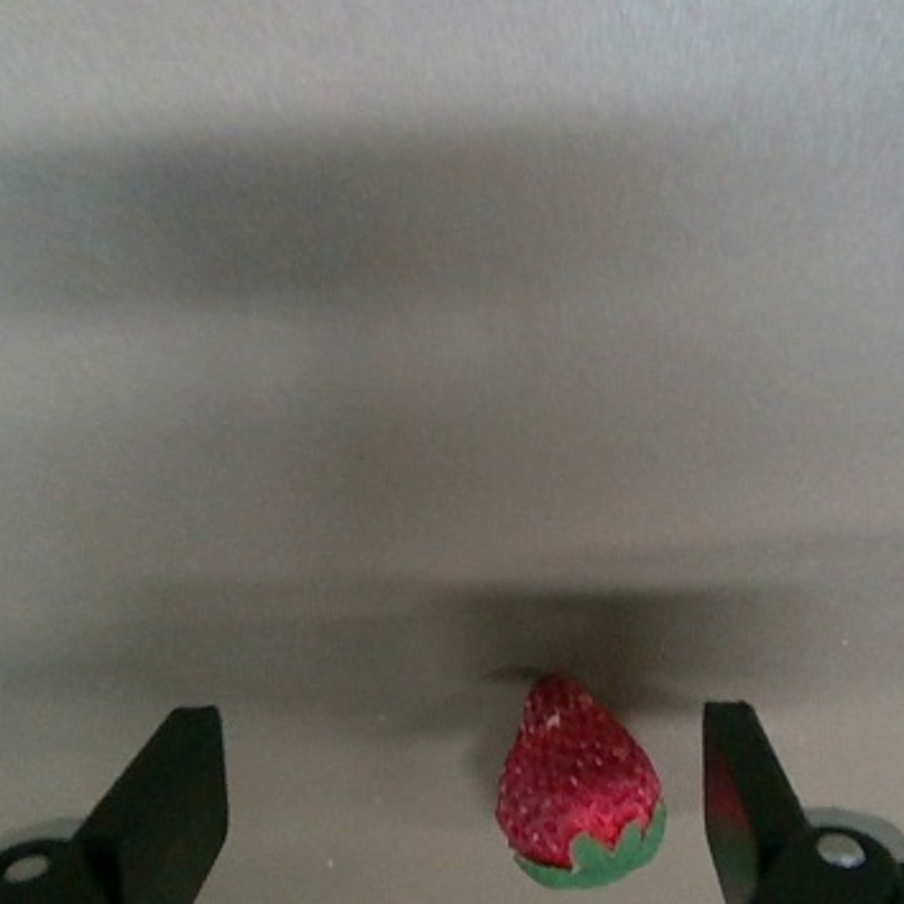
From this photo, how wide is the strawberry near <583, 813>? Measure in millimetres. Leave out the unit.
27

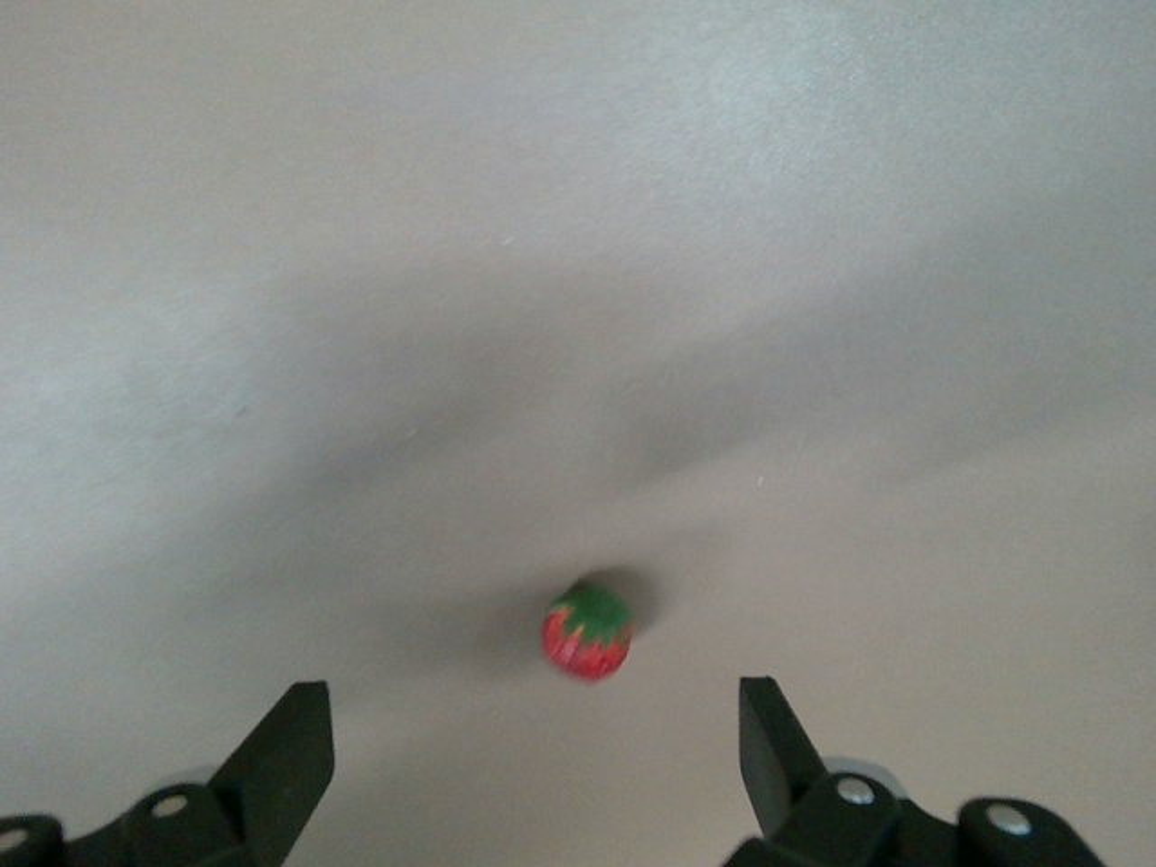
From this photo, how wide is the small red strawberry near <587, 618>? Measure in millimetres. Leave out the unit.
31

